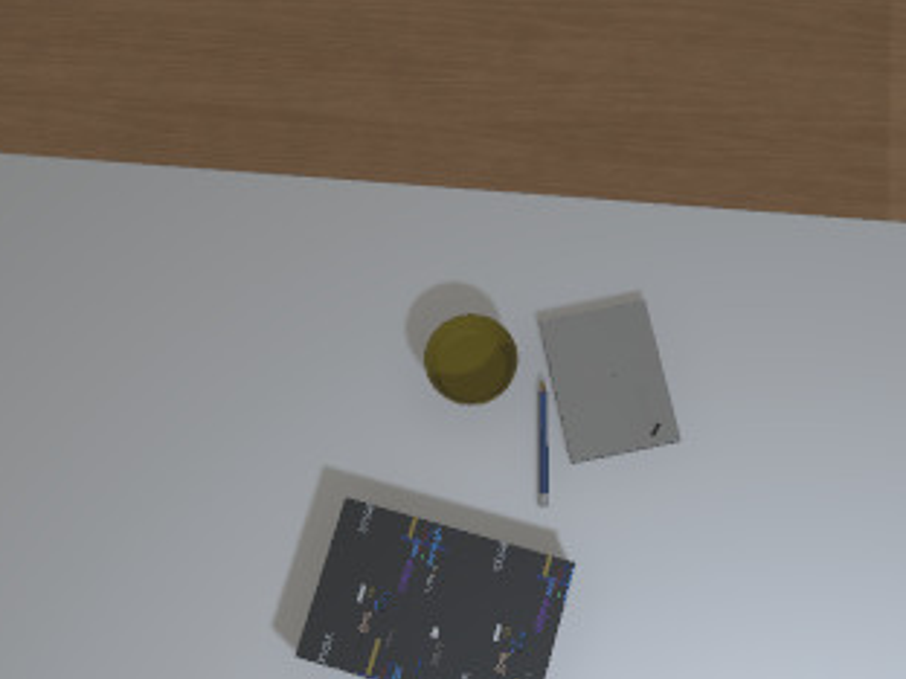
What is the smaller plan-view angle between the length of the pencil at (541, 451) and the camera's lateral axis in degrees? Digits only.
89
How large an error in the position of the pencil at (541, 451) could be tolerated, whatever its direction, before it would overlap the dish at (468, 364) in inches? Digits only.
1.1
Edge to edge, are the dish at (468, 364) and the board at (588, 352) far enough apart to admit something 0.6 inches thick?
Yes.
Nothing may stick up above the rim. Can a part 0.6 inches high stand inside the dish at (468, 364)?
Yes.
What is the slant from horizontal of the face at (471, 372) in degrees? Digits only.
0
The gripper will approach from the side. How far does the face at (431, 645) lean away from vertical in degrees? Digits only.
90
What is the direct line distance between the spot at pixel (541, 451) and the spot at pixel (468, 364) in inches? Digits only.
4.4
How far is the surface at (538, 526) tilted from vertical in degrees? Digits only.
90
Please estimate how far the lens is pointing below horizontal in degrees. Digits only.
72
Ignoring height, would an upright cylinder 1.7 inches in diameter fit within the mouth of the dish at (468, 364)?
Yes.
